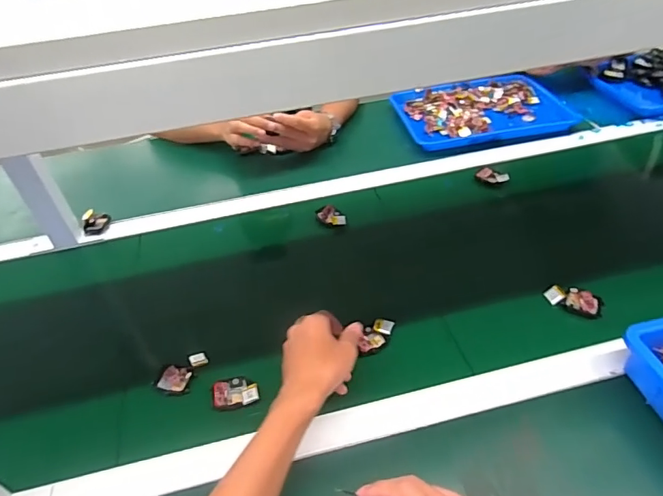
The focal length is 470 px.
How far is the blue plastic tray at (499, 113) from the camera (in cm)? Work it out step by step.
Edges: (403, 125), (564, 101)
True span ≈ 34.0 cm
Span in pixels = √((564 - 403)² + (125 - 101)²) = 163 px
Depth = focal length · true span / span in pixels = 470 · 34.0 / 163 = 98.0 cm
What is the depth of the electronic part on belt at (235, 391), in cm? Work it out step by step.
Edges: (212, 397), (258, 388)
True span ≈ 5.5 cm
Span in pixels = √((258 - 212)² + (397 - 388)²) = 47 px
Depth = focal length · true span / span in pixels = 470 · 5.5 / 47 = 55.0 cm
